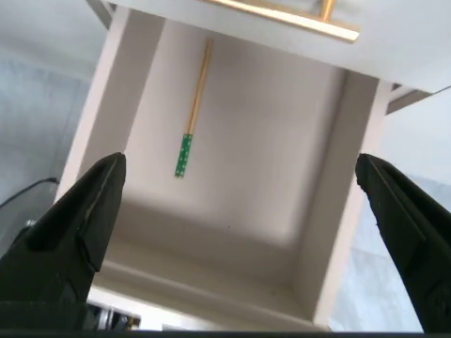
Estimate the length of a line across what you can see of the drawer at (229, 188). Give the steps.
Actual size: about 36.5 cm
Edge pixels: (72, 145), (355, 224)
Size in the image = sqrt((355 - 72)^2 + (224 - 145)^2) = 294 px
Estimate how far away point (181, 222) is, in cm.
52.0
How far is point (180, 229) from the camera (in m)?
0.519
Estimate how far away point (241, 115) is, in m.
0.531
